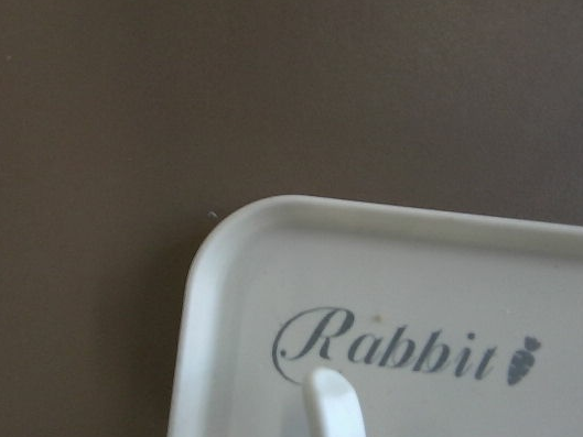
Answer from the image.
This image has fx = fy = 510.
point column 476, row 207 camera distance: 17.2 cm
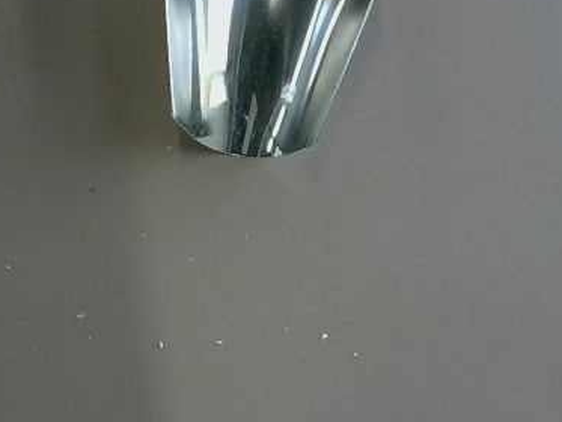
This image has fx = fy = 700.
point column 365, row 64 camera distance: 33.7 cm
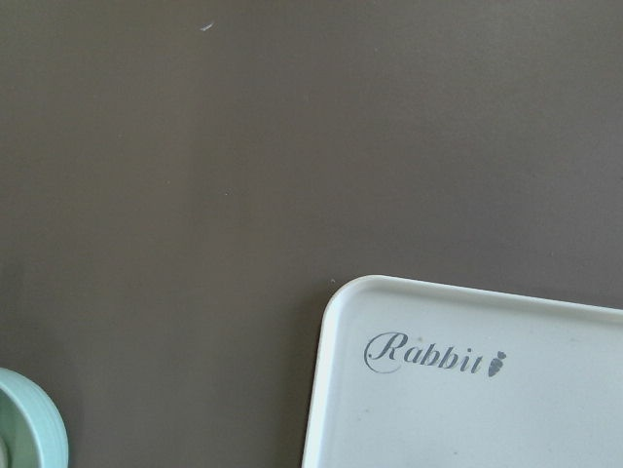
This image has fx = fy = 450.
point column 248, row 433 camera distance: 30.3 cm
